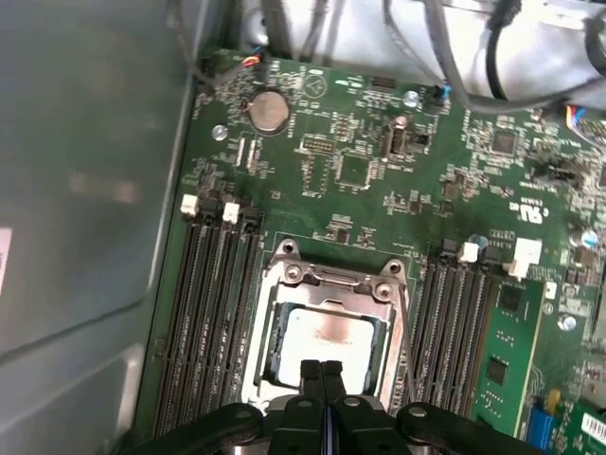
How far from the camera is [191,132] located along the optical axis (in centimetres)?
19.6

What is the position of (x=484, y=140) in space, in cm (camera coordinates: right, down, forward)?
(9.6, -4.7, 19.4)

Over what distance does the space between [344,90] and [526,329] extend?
14.3 cm

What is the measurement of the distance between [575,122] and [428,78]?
0.245 feet

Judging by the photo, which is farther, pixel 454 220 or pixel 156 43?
pixel 454 220

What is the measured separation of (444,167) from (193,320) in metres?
0.15

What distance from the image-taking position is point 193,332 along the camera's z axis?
0.631 ft

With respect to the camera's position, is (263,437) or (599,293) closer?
(263,437)

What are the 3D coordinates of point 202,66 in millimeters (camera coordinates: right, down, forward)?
(-51, -85, 192)

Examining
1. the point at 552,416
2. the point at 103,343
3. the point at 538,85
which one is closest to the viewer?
the point at 103,343

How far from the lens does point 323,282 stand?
7.42 inches

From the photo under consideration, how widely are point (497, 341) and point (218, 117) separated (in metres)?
0.18

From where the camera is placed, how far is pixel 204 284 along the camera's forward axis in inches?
7.60

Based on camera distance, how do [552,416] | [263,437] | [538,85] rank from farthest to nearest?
[538,85], [552,416], [263,437]

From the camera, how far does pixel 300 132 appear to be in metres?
0.20

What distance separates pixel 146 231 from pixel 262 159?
0.07 m

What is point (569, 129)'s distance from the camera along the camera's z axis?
194 millimetres

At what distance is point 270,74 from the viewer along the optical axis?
0.20 metres

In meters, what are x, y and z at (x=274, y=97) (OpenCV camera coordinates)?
(-0.013, -0.068, 0.190)

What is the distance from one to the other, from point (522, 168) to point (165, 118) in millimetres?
180

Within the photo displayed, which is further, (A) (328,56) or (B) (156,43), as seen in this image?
(A) (328,56)

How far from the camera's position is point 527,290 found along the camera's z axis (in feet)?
0.55

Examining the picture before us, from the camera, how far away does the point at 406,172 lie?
7.66 inches
